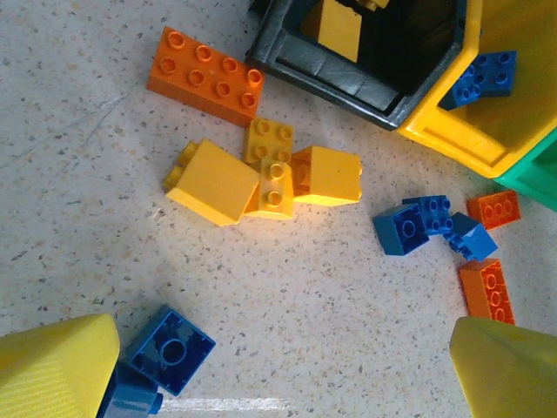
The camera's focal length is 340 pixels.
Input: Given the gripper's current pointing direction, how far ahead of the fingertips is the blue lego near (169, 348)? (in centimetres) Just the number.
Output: 5
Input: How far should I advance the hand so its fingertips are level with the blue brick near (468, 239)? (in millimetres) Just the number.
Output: 169
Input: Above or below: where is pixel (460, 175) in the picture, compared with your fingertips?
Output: above
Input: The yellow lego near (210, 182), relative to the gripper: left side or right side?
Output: left
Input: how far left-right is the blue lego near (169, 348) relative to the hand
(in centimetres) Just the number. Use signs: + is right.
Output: -6
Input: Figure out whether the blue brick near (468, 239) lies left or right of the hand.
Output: right
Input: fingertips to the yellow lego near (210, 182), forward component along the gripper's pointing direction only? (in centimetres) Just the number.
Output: 10
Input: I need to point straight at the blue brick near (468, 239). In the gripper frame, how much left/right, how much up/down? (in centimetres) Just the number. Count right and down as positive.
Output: 15, 7
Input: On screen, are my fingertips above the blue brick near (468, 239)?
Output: no
